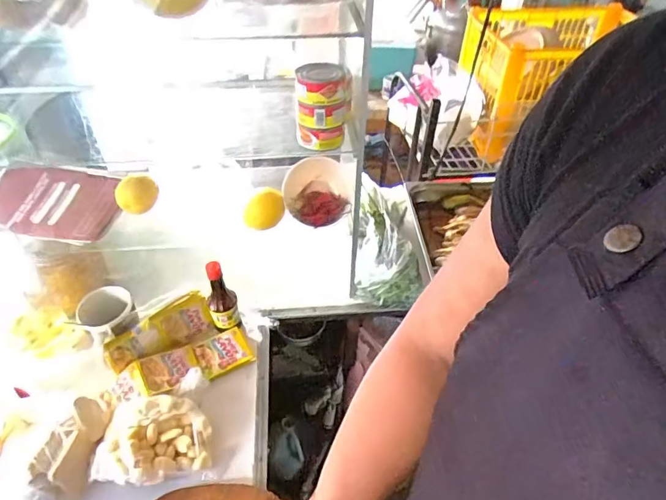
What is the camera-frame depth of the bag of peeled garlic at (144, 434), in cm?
63.5
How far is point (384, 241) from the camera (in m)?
0.856
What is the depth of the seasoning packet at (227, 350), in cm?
75.5
